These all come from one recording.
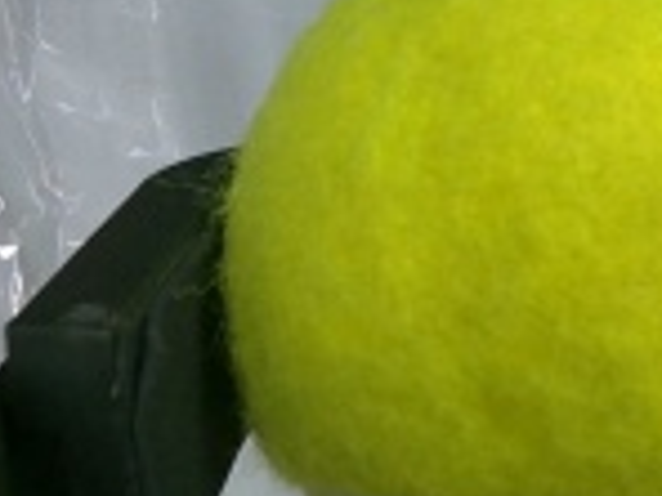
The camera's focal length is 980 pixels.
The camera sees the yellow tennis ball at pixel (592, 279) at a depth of 0.066 m.
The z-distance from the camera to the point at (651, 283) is 0.065 m.
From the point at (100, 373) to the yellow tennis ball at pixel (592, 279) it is 0.034 m.
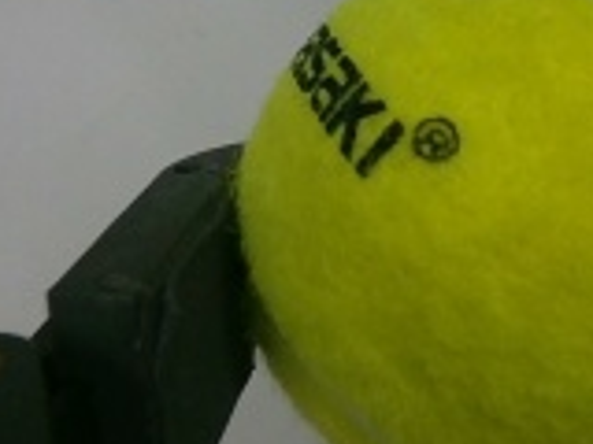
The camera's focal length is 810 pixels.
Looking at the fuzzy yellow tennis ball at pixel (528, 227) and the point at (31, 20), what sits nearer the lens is the fuzzy yellow tennis ball at pixel (528, 227).
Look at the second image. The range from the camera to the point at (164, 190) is 0.091 m.
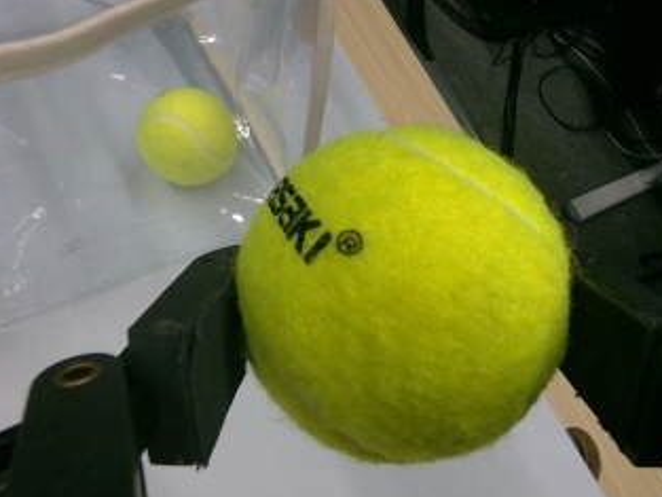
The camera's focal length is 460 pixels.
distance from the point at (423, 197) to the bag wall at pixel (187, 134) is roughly 0.262 m
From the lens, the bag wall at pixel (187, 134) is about 0.301 m away.
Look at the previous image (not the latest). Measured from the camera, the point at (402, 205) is 0.071 m away.
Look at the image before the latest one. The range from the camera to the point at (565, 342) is 0.066 m.
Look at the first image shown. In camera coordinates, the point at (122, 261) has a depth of 0.080 m.
